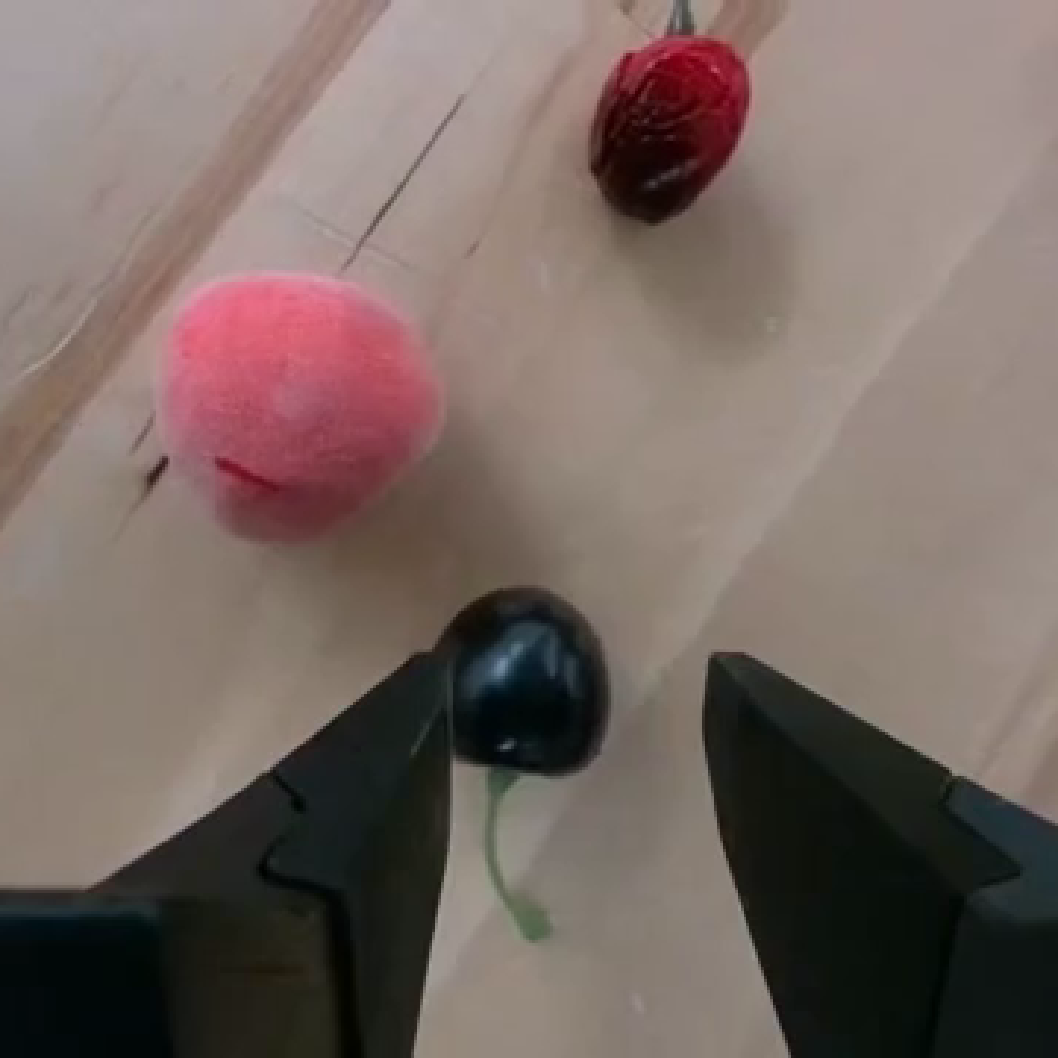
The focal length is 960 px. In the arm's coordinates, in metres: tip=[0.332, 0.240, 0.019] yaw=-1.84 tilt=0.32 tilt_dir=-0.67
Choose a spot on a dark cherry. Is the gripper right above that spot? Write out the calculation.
Dark cherry: at (533, 700)
Where the gripper would land: (574, 681)
Error right in the picture: about -0.006 m
Error up in the picture: about -0.002 m
Picture right, in the arm's axes = (cos(yaw), sin(yaw)) = (cos(-1.84), sin(-1.84)) = (-0.266, -0.964)
Picture up, in the arm's axes = (-sin(yaw), cos(yaw)) = (0.964, -0.266)
Move = error right * picture right + error up * picture up = -0.006 * (-0.266, -0.964) + (-0.002) * (0.964, -0.266) = (0.000, 0.006) m
New position = tip + move = (0.332, 0.240) + (0.000, 0.006) = (0.332, 0.246) m
Length of the move = sqrt(0.000^2 + 0.006^2) = 0.006 m
Lined up (within 0.02 m)? 0.006 < 0.02, so yes
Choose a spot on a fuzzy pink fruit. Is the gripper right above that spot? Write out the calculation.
Fuzzy pink fruit: at (298, 383)
Where the gripper would land: (574, 681)
Error right in the picture: about -0.033 m
Error up in the picture: about 0.037 m
Picture right, in the arm's axes = (cos(yaw), sin(yaw)) = (cos(-1.84), sin(-1.84)) = (-0.266, -0.964)
Picture up, in the arm's axes = (-sin(yaw), cos(yaw)) = (0.964, -0.266)
Move = error right * picture right + error up * picture up = -0.033 * (-0.266, -0.964) + 0.037 * (0.964, -0.266) = (0.044, 0.022) m
New position = tip + move = (0.332, 0.240) + (0.044, 0.022) = (0.376, 0.262) m
Length of the move = sqrt(0.044^2 + 0.022^2) = 0.049 m
Lined up (within 0.02 m)? 0.049 >= 0.02, so no
